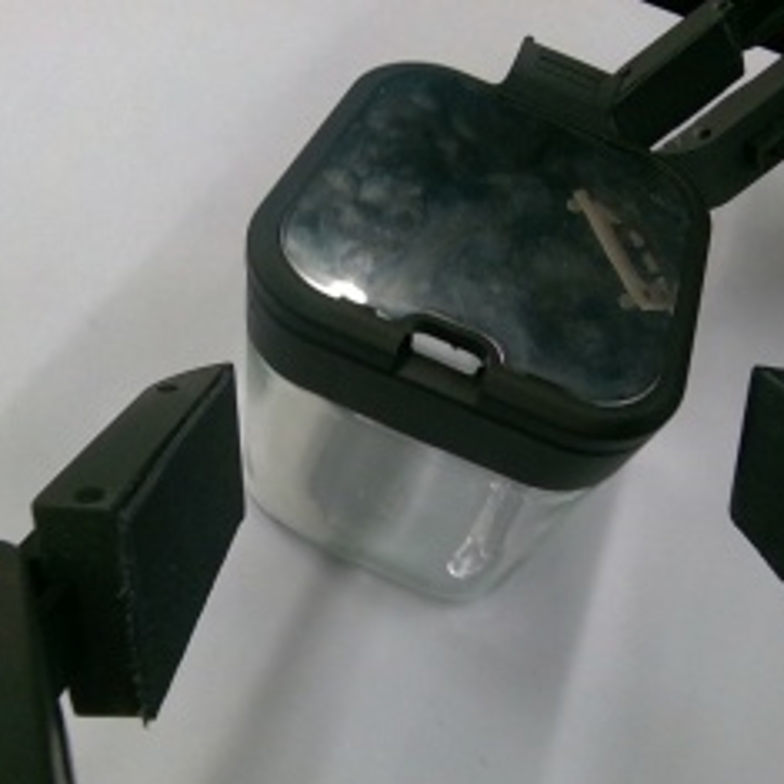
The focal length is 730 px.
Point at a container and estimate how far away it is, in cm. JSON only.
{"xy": [478, 241], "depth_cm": 12.3}
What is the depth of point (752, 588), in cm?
19.5
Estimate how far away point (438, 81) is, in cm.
14.4
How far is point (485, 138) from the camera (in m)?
0.138
